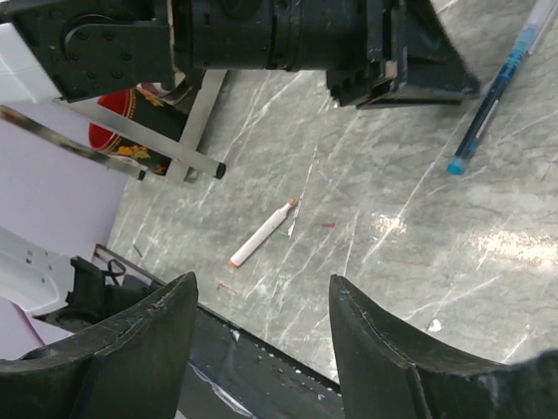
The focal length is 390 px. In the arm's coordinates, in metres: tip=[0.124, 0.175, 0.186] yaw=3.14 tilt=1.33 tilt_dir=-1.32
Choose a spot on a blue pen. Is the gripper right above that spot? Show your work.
Blue pen: pixel (536, 30)
Going straight down, the gripper lands at: (461, 327)
Gap right in the image ≈ 0.085 m
Gap up in the image ≈ 0.202 m
Image right, in the arm's axes = (cos(yaw), sin(yaw)) = (cos(3.14), sin(3.14)) = (-1.000, 0.002)
Image up, in the arm's axes = (-sin(yaw), cos(yaw)) = (-0.002, -1.000)
Move = gap right · image right + gap up · image up = 0.085 · (-1.000, 0.002) + 0.202 · (-0.002, -1.000) = (-0.085, -0.202) m
Target = tip + move = (0.124, 0.175) + (-0.085, -0.202) = (0.039, -0.027) m
Length of the move = √((-0.085)² + (-0.202)²) = 0.219 m
Lined up (within 0.02 m)? 0.219 ≥ 0.02, so no
